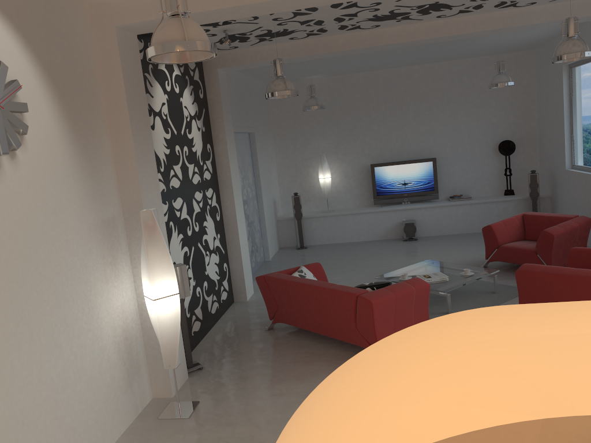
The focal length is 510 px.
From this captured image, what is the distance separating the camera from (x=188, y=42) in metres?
2.60

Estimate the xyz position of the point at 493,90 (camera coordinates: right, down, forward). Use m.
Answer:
(4.05, -2.68, 10.46)

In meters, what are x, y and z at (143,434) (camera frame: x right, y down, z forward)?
(-1.23, 1.72, 4.15)

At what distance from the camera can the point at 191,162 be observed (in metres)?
6.26

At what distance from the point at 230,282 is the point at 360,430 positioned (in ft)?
21.4

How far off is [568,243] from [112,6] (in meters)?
6.24

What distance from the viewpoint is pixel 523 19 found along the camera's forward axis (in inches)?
247

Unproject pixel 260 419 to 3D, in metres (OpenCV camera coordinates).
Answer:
(-0.29, 1.61, 4.18)

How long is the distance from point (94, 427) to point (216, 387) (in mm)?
1255

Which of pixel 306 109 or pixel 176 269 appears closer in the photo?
pixel 176 269

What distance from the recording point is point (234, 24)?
5.46 meters

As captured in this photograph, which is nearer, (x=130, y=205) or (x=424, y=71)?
(x=130, y=205)

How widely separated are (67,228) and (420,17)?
4700 mm

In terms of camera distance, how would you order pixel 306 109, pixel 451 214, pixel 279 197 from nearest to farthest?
pixel 306 109 → pixel 451 214 → pixel 279 197

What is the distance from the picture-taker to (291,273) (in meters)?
6.09

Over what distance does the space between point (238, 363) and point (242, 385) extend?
1.74 feet

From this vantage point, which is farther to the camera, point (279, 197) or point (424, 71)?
point (279, 197)

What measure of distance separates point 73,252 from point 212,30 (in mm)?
3068

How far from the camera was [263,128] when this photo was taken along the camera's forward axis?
34.2 feet

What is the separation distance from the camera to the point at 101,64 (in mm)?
4299

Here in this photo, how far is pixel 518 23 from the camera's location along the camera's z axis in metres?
6.29

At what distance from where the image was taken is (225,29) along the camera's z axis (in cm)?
565

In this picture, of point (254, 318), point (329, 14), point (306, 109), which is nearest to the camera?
point (329, 14)
